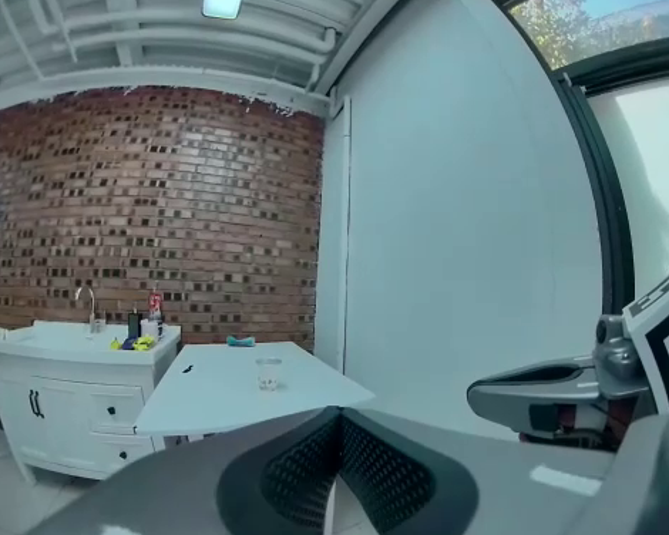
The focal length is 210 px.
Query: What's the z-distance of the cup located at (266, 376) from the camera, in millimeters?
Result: 507 millimeters
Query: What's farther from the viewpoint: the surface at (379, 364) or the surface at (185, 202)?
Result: the surface at (185, 202)
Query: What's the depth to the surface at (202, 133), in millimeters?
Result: 1225 millimeters
